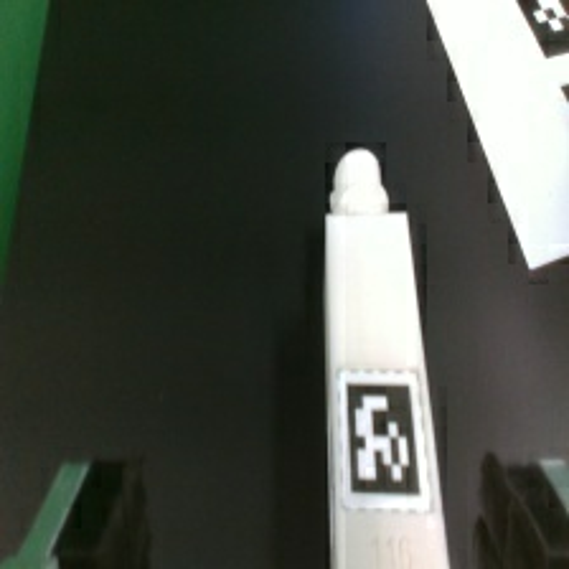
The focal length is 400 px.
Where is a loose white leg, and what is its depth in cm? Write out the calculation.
Location: (377, 344)
Edges: (326, 362), (423, 358)
Size in the image = √((423 − 326)² + (362 − 358)²) = 97 px
True size ≈ 3.1 cm
Depth = focal length × true size ÷ size in the image = 400 × 3.1 ÷ 97 = 12.8 cm
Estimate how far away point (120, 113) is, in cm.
22.4
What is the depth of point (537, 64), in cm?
22.2
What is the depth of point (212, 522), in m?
0.14
